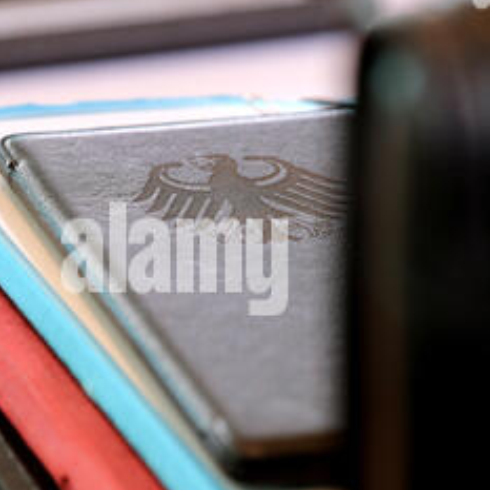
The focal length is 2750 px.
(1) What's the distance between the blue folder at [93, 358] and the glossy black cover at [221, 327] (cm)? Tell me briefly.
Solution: About 5.1 cm apart.
